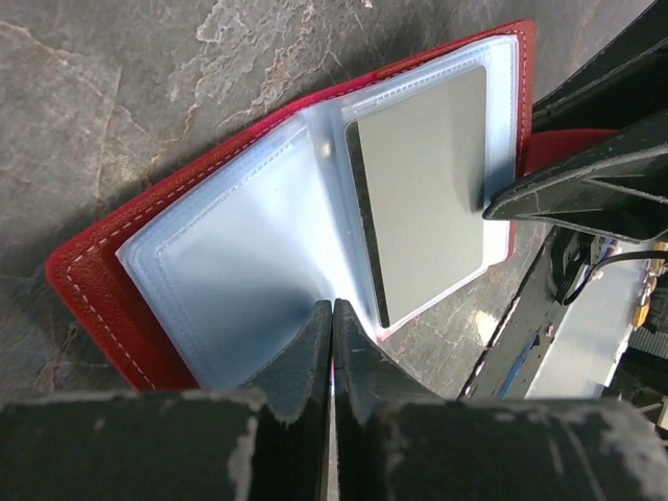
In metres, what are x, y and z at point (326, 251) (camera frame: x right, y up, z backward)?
(-0.002, 0.000, -0.142)

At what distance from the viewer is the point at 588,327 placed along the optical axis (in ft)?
1.666

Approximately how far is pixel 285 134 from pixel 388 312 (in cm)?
8.1

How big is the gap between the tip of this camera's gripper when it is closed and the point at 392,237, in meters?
0.032

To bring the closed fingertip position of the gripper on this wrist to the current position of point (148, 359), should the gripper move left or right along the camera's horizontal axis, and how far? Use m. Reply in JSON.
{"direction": "left", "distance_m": 0.044}

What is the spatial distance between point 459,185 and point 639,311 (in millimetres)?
748

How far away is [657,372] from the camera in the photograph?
3558mm

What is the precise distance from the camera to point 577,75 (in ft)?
0.543

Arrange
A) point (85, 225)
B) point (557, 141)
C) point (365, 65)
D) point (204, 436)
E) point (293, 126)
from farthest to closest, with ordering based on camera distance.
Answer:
point (557, 141) > point (365, 65) > point (293, 126) > point (85, 225) > point (204, 436)

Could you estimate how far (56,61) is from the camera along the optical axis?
0.279 ft

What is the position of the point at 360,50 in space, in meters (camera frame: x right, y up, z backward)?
(0.008, 0.063, -0.142)

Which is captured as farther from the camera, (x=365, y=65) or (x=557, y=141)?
(x=557, y=141)

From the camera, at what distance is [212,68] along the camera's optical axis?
0.108 m

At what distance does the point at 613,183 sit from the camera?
0.536 feet

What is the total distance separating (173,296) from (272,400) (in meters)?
0.045

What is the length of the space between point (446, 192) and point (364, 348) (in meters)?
0.080

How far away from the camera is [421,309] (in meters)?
0.181

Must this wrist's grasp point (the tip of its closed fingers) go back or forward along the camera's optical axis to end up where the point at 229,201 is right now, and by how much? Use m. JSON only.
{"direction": "back", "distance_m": 0.038}

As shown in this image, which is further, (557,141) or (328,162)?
(557,141)

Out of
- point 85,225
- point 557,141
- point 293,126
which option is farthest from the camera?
point 557,141

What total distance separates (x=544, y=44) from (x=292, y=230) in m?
0.199

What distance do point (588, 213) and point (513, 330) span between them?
0.514 ft

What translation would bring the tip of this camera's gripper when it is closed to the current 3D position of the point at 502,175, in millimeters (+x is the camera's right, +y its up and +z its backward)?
(65, 47, -22)

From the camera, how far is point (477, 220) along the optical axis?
6.93 inches

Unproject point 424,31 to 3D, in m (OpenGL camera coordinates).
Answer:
(0.033, 0.080, -0.164)

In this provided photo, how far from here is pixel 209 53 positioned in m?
0.106

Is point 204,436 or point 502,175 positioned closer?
point 204,436
